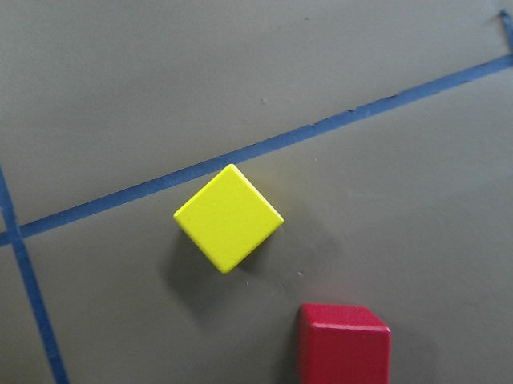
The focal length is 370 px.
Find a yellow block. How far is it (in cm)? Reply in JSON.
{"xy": [227, 218], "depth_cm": 22.5}
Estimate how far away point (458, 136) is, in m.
0.277
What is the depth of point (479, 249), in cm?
27.4
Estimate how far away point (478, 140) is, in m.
0.277
